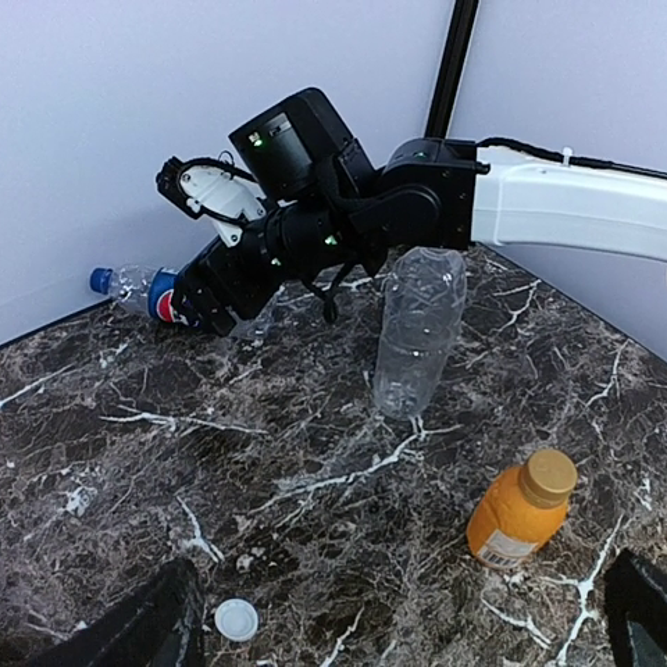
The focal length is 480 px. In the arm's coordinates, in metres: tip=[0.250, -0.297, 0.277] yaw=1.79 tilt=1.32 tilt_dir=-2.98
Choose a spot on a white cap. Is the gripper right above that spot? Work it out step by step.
White cap: at (235, 614)
Going straight down, the gripper lands: below the picture
Gap right in the picture: about -0.070 m
Gap up in the picture: about 0.063 m
Picture right, in the arm's axes = (cos(yaw), sin(yaw)) = (cos(1.79), sin(1.79)) = (-0.217, 0.976)
Picture up, in the arm's axes = (-sin(yaw), cos(yaw)) = (-0.976, -0.217)
Move = gap right * picture right + gap up * picture up = -0.070 * (-0.217, 0.976) + 0.063 * (-0.976, -0.217) = (-0.046, -0.082) m
Goal = tip + move = (0.250, -0.297) + (-0.046, -0.082) = (0.204, -0.379) m
Distance to move = sqrt((-0.046)^2 + (-0.082)^2) = 0.094 m
Lined up (within 0.02 m)? 0.094 >= 0.02, so no
